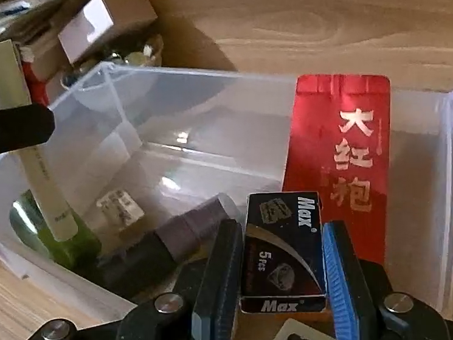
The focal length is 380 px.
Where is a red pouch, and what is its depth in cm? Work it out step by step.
Location: (340, 113)
Edge pixels: (286, 165), (388, 169)
Size in pixels = sqrt((388 - 286)^2 + (169 - 165)^2) = 102 px
Actual size: about 5.3 cm
Distance from the camera = focal length * actual size / size in pixels = 380 * 5.3 / 102 = 19.7 cm
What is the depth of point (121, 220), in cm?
22.6
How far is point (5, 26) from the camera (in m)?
0.251
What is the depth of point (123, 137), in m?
0.297
